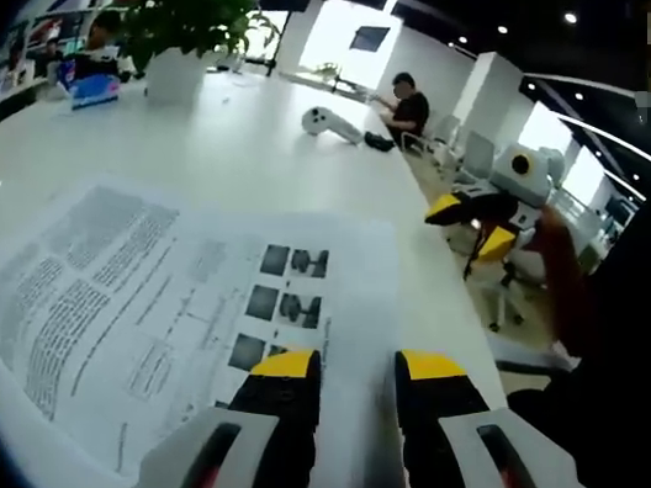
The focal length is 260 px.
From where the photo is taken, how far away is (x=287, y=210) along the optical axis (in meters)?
0.243

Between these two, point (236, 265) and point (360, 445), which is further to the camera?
point (236, 265)

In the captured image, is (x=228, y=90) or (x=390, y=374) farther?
(x=228, y=90)

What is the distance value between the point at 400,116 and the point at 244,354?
2957 mm

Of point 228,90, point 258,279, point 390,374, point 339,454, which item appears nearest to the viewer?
point 339,454

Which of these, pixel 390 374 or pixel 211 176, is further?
pixel 211 176

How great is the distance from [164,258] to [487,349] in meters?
0.243

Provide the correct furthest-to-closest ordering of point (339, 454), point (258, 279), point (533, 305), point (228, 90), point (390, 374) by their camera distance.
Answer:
point (533, 305) → point (228, 90) → point (258, 279) → point (390, 374) → point (339, 454)

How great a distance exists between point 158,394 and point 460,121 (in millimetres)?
5180

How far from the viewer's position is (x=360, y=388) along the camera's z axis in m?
0.112

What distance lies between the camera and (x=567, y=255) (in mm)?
251

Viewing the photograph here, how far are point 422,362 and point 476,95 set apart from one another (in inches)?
202.38

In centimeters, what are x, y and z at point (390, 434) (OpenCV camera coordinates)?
(2.7, 8.9, 9.5)

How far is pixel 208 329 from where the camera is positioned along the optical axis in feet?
0.372

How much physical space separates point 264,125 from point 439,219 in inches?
14.95

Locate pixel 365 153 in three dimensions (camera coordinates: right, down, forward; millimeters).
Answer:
(77, -181, 495)

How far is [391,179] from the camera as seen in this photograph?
415 mm

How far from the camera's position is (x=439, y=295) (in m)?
0.210

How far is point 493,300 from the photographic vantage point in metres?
1.553

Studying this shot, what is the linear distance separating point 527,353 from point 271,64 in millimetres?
2180

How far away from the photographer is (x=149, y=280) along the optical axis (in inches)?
4.76

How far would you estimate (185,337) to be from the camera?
105 millimetres

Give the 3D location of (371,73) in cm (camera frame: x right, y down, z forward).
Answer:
(78.0, -319.1, 406.5)
